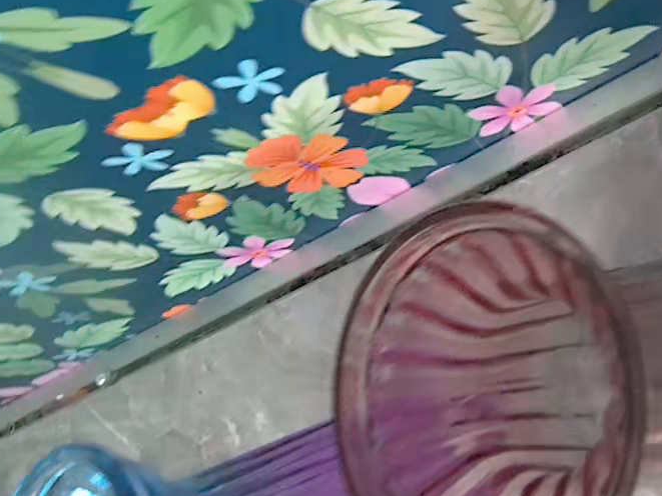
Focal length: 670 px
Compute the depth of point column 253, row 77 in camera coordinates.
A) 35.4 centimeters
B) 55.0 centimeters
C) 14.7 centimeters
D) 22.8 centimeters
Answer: A)
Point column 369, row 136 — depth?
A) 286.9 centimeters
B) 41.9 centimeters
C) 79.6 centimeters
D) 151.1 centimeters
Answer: B)
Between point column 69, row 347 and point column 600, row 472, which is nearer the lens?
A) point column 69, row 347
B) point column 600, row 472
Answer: B)
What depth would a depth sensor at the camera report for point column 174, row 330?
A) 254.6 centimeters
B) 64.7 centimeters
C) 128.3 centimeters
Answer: B)
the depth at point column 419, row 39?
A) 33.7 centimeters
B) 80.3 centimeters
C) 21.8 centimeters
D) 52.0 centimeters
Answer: A)
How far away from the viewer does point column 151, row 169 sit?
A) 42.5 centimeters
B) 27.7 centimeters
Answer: A)
